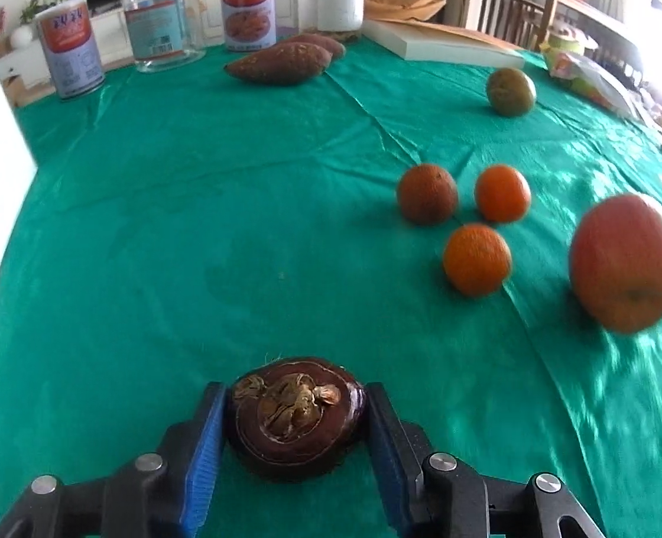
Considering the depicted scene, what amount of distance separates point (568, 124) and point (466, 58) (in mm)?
159

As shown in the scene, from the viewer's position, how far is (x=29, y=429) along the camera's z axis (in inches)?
3.99

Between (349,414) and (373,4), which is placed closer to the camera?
(349,414)

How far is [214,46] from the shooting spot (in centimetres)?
40.1

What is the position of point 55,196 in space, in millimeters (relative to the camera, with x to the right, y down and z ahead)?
(-186, -55, 195)

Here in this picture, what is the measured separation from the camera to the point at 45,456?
0.316 feet

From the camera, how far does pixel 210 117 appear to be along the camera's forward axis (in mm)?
257

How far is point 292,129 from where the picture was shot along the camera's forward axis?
244 millimetres

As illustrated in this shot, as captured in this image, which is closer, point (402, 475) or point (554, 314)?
point (402, 475)

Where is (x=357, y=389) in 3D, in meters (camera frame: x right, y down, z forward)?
(0.008, 0.036, 0.107)

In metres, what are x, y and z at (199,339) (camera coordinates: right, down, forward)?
(-0.052, 0.028, 0.137)

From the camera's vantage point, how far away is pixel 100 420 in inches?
4.35

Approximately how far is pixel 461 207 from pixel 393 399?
0.122 m

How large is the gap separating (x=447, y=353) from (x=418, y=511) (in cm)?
8.5

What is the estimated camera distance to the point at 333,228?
0.596ft

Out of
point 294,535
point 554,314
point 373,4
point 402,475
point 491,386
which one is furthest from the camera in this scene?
point 373,4

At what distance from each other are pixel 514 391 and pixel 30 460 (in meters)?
0.201

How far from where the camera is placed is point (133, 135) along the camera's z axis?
24.3cm

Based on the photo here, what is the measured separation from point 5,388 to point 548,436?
23.9 cm

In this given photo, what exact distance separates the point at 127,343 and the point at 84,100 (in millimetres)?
334

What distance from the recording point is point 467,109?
296mm

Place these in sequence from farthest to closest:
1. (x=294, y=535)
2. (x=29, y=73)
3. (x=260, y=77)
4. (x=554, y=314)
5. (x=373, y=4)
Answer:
(x=29, y=73) → (x=373, y=4) → (x=260, y=77) → (x=554, y=314) → (x=294, y=535)
